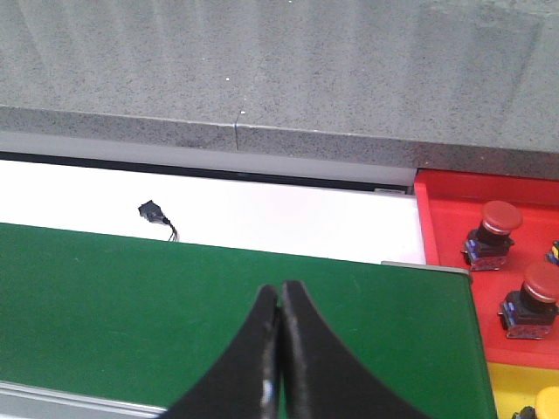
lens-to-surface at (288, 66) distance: 62.0 cm.
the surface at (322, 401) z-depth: 6.3 cm.
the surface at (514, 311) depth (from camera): 39.9 cm.
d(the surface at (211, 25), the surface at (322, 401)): 74.9 cm.
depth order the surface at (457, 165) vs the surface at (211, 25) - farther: The surface at (211, 25).
